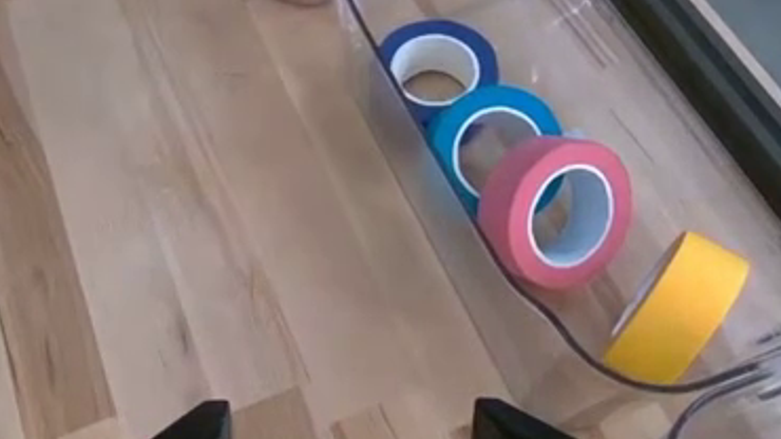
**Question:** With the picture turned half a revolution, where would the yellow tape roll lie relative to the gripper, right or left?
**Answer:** left

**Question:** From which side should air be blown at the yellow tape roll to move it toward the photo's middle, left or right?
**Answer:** right

